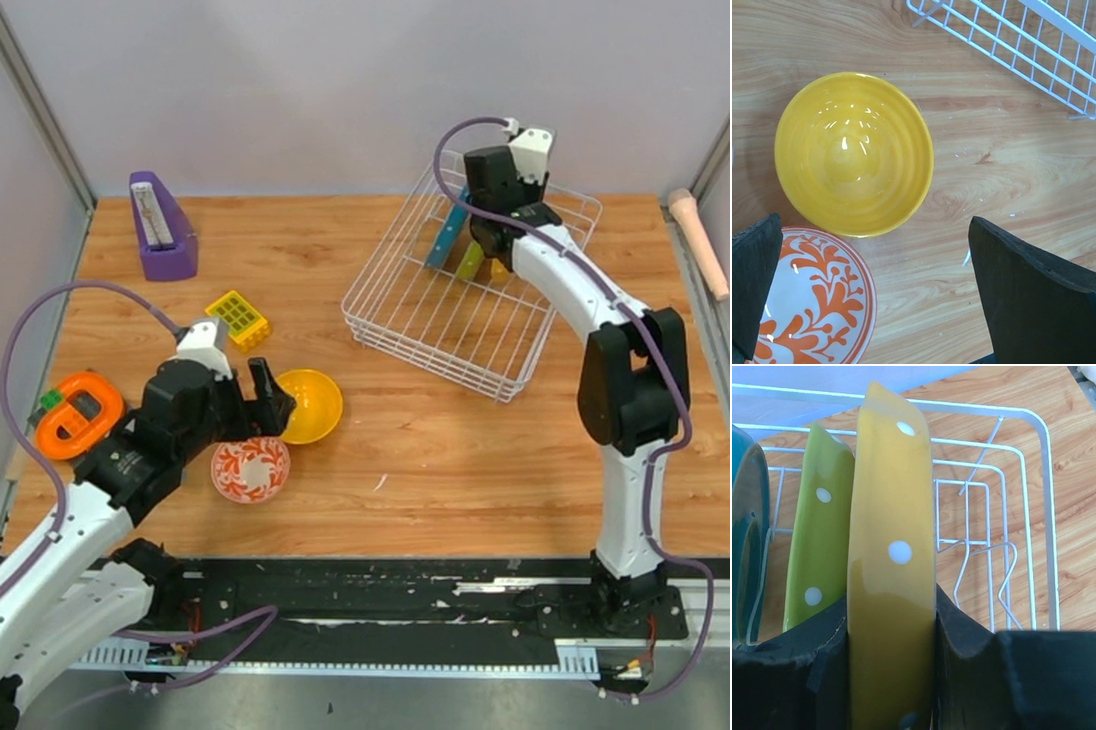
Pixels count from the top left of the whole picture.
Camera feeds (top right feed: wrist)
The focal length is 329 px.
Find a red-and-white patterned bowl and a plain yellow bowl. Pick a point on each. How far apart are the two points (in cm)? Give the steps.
Red-and-white patterned bowl: pixel (816, 303), depth ≈ 25.8 cm
Plain yellow bowl: pixel (854, 152), depth ≈ 27.9 cm
Offset in the image plane ≈ 12.5 cm
Depth offset = 27.9 - 25.8 = 2.1 cm
Total distance = √(offset in the image plane² + depth offset²) = √(12.5² + 2.1²) = 12.7 cm
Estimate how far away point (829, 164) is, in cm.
26.9
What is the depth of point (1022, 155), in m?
0.377
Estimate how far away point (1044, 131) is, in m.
0.394
